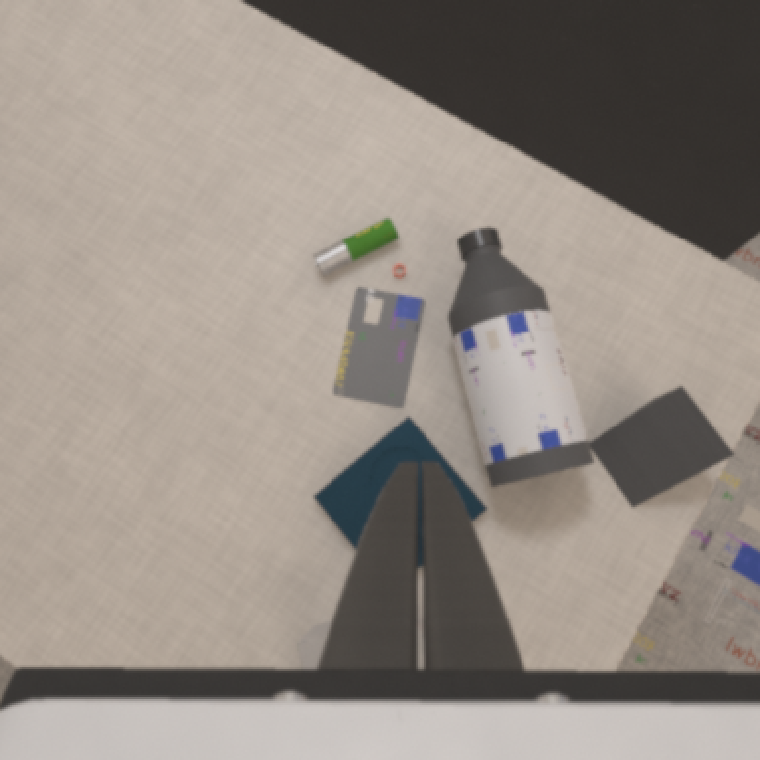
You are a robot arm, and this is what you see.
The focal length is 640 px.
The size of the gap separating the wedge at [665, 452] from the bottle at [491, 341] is 2.1cm.
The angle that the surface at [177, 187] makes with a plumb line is 90 degrees.
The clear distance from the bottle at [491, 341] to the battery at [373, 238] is 5.0cm.
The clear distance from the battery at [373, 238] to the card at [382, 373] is 1.9cm.
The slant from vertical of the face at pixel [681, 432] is 50 degrees.
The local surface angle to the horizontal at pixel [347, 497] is 0 degrees.
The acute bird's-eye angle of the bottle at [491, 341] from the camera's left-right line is 77 degrees.
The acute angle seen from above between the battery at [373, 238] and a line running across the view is 27 degrees.
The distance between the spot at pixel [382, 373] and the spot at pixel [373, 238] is 10.1cm.
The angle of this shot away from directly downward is 12 degrees.
